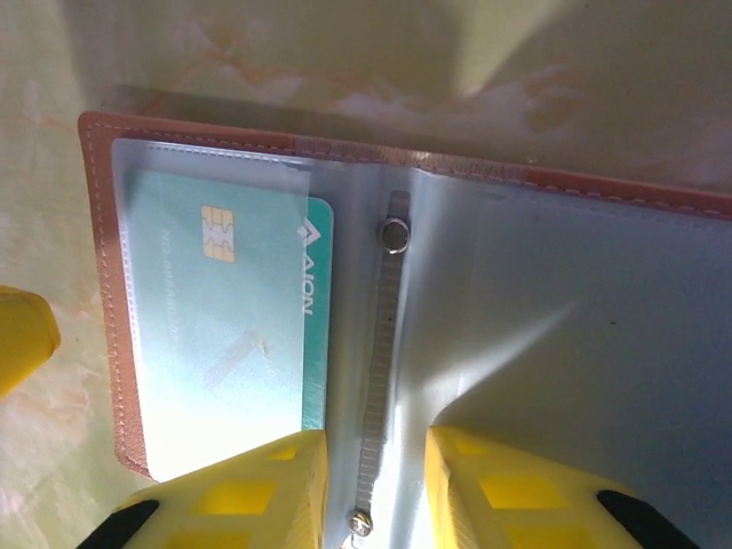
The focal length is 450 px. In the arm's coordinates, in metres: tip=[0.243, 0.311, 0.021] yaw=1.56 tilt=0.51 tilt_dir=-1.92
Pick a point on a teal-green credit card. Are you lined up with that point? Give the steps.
Teal-green credit card: pixel (229, 332)
Going straight down, the gripper lands at: (387, 436)
Gap right in the image ≈ -0.033 m
Gap up in the image ≈ 0.023 m
Image right, in the arm's axes = (cos(yaw), sin(yaw)) = (cos(1.56), sin(1.56)) = (0.011, 1.000)
Image up, in the arm's axes = (-sin(yaw), cos(yaw)) = (-1.000, 0.011)
Move = gap right · image right + gap up · image up = -0.033 · (0.011, 1.000) + 0.023 · (-1.000, 0.011) = (-0.023, -0.033) m
Goal = tip + move = (0.243, 0.311) + (-0.023, -0.033) = (0.220, 0.278) m
Distance to move = √((-0.023)² + (-0.033)²) = 0.040 m
Lined up (within 0.02 m)? 0.040 ≥ 0.02, so no
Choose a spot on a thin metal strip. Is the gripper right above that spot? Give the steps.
Thin metal strip: pixel (383, 344)
Going straight down, the gripper lands at: (387, 436)
Gap right in the image ≈ 0.000 m
Gap up in the image ≈ 0.022 m
Image right, in the arm's axes = (cos(yaw), sin(yaw)) = (cos(1.56), sin(1.56)) = (0.011, 1.000)
Image up, in the arm's axes = (-sin(yaw), cos(yaw)) = (-1.000, 0.011)
Move = gap right · image right + gap up · image up = 0.000 · (0.011, 1.000) + 0.022 · (-1.000, 0.011) = (-0.022, 0.000) m
Goal = tip + move = (0.243, 0.311) + (-0.022, 0.000) = (0.221, 0.311) m
Distance to move = √((-0.022)² + 0.000²) = 0.022 m
Lined up (within 0.02 m)? 0.022 ≥ 0.02, so no
